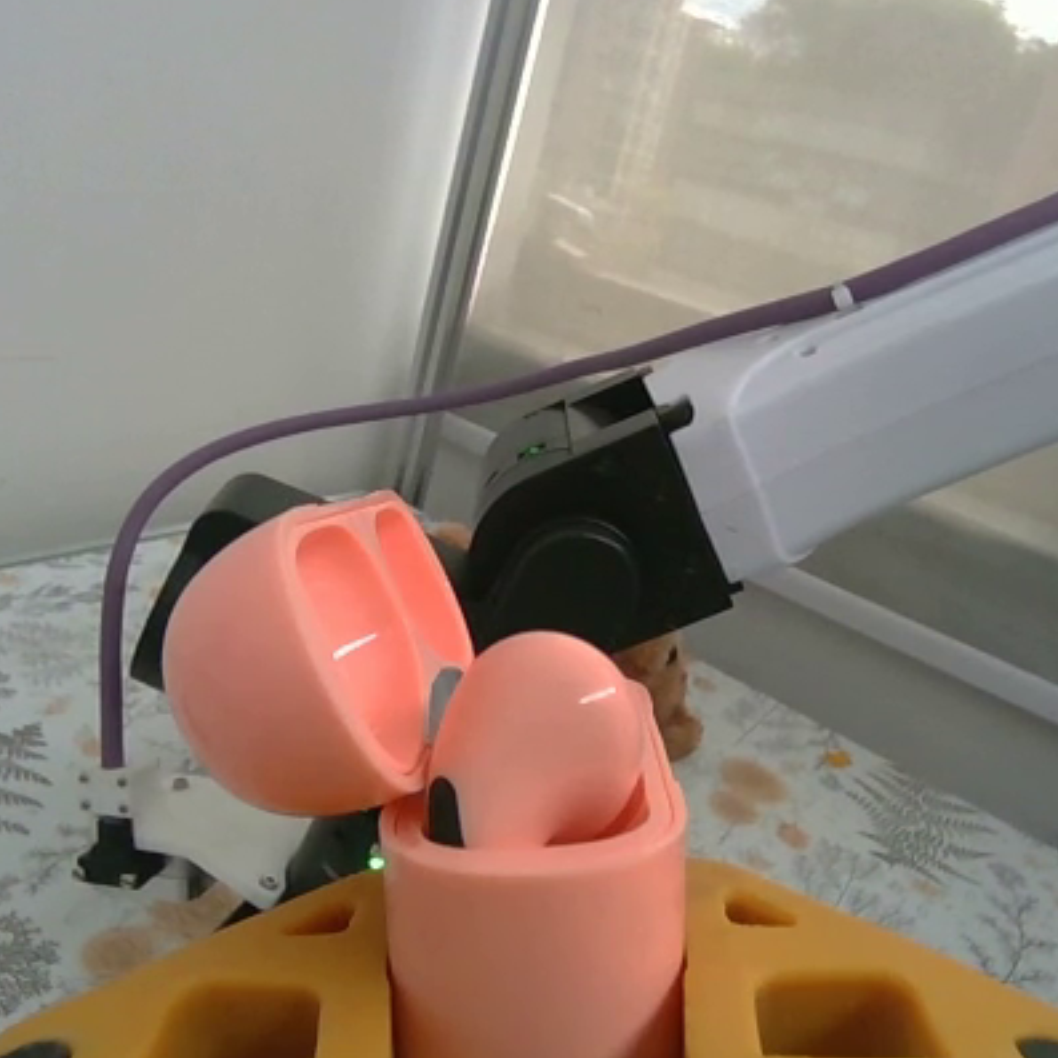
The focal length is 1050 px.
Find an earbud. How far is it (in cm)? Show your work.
Position in the image: (544, 734)
Edge pixels: (435, 739), (651, 739)
Span in the image = 651 - 435 = 216 px
True span: about 1.5 cm
Depth = focal length * true span / span in the image = 1050 * 1.5 / 216 = 7.3 cm
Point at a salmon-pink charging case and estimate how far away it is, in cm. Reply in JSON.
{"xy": [307, 646], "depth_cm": 6.9}
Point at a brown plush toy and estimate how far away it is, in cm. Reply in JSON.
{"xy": [664, 667], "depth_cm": 66.1}
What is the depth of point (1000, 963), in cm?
57.3
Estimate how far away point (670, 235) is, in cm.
90.8
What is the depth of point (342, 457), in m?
1.02
